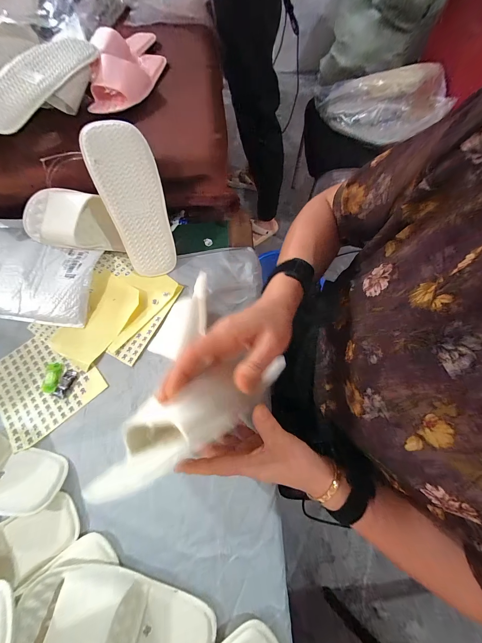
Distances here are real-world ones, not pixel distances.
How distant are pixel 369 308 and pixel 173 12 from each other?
90.2cm

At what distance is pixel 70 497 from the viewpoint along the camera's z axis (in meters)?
0.361

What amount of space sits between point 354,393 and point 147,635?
14.91 inches

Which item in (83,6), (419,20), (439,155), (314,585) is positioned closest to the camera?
(439,155)

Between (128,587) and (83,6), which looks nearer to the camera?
(128,587)

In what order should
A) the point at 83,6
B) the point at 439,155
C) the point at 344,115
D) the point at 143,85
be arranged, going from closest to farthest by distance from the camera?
the point at 439,155
the point at 143,85
the point at 83,6
the point at 344,115

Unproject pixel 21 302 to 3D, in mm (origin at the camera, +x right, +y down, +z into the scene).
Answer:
(-405, -35, 463)

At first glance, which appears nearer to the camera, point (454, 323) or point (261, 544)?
point (454, 323)

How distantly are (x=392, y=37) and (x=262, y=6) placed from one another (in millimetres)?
1231

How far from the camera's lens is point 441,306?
204 mm

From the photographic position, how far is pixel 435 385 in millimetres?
201

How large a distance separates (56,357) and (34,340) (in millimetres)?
60

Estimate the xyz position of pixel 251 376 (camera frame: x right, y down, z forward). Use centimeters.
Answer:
(0.9, 4.8, 22.2)

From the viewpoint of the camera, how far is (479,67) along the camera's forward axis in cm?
69.4

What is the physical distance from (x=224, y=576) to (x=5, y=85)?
860 millimetres

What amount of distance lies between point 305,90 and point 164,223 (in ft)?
6.816

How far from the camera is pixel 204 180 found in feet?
1.551

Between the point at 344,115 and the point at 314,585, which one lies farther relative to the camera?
the point at 344,115

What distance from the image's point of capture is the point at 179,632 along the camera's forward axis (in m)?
0.302

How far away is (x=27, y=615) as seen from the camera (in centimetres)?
29.5

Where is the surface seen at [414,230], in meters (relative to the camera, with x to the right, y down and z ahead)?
(0.190, -0.100, 0.275)

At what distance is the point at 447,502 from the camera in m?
0.215

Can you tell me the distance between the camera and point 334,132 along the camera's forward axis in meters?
0.934
